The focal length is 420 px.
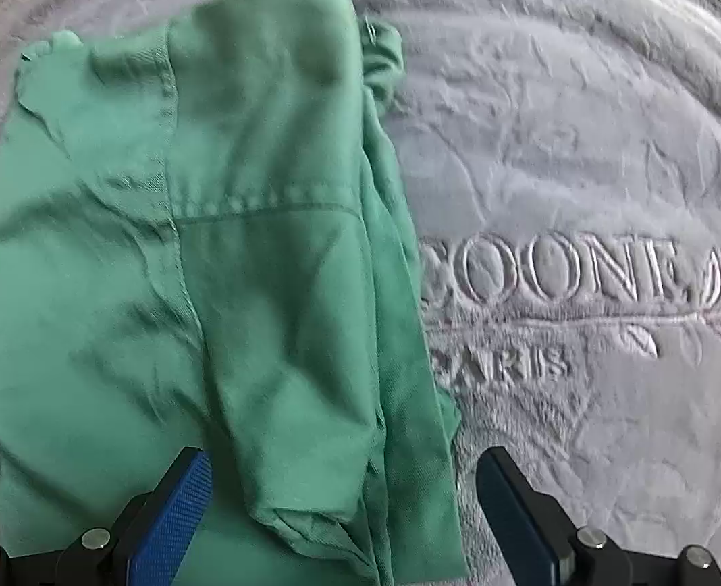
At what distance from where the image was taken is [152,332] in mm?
169

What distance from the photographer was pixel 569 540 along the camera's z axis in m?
0.066

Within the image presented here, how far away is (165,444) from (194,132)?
0.471 ft

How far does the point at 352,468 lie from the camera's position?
0.442ft

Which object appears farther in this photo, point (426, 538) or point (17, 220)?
point (17, 220)

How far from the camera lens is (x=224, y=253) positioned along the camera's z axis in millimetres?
165

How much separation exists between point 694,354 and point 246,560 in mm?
214

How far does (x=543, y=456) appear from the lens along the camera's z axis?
0.153m

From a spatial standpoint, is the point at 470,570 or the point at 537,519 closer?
the point at 537,519

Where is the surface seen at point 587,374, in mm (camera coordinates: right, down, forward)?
(97, 32, 157)

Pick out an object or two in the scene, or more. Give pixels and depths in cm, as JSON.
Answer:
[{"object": "bedspread", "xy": [656, 154], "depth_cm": 16.8}]

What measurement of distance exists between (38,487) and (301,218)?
21.7 centimetres

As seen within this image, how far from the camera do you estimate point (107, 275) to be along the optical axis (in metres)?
0.181

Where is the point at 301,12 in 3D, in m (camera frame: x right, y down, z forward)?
(-0.024, -0.127, 0.156)

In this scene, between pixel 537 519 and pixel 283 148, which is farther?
pixel 283 148

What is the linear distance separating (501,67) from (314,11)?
9.7 centimetres

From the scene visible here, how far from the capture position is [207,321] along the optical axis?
163 mm

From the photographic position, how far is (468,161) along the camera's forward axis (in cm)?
18.5
